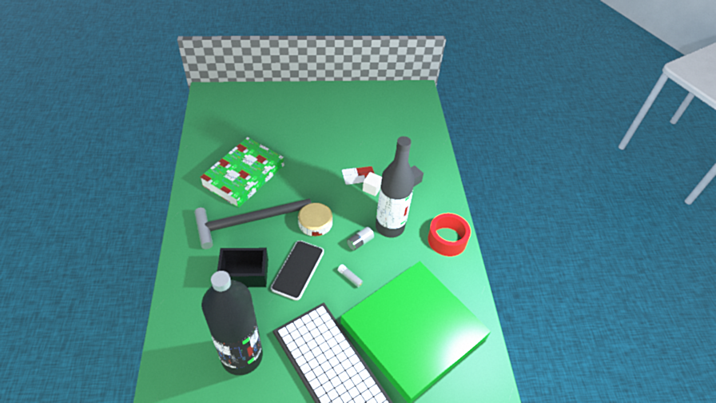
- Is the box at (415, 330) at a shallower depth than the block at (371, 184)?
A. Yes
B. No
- A
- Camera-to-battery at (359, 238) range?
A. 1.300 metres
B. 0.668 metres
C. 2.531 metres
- A
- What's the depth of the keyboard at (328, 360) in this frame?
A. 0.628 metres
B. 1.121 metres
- B
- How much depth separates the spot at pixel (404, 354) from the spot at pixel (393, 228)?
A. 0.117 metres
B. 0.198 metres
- B
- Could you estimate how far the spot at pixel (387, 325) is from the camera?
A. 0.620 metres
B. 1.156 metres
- B
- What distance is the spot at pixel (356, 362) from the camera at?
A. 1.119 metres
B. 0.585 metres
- A
